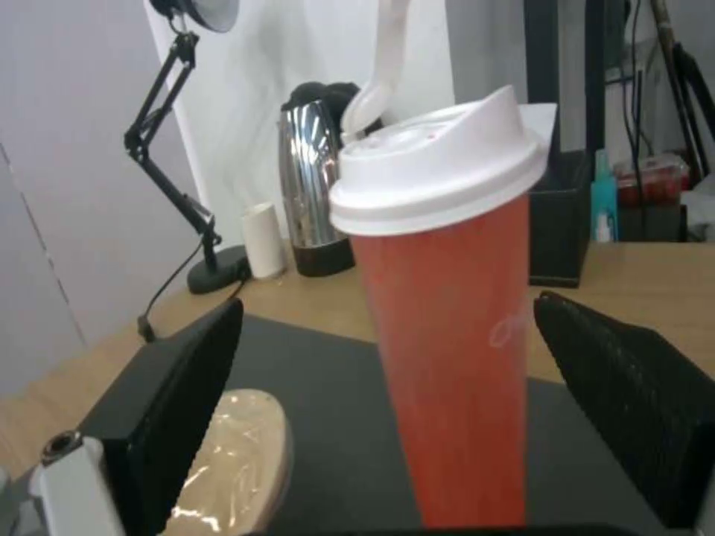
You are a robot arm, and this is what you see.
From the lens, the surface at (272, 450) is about 22.2 cm away.
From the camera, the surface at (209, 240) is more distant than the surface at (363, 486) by 47.9 cm.
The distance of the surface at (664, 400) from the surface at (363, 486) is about 23.5 cm.
